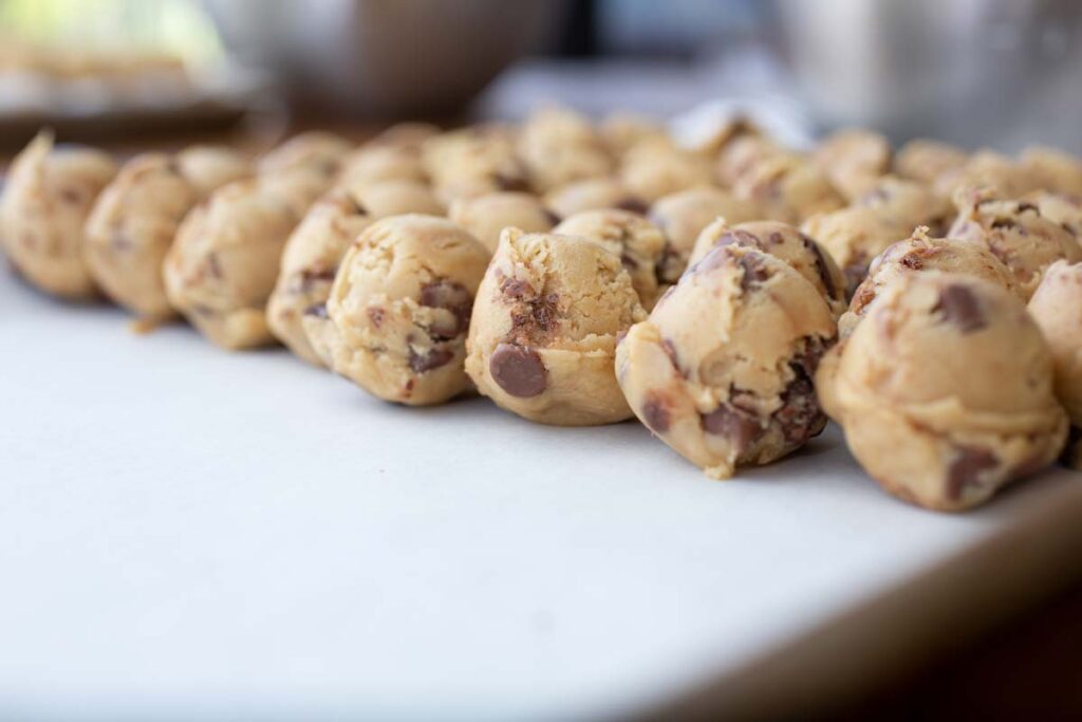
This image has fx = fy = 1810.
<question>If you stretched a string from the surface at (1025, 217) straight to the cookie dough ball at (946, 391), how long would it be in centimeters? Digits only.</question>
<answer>7.3</answer>
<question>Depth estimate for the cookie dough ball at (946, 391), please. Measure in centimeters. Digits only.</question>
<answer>28.8</answer>
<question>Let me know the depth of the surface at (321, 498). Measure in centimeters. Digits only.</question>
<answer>31.2</answer>
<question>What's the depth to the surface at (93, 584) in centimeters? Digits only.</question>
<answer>28.3</answer>
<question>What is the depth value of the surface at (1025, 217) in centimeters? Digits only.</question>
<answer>34.7</answer>
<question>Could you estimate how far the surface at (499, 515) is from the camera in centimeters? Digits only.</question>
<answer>30.3</answer>
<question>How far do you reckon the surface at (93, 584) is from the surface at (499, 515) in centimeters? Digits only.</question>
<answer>6.7</answer>
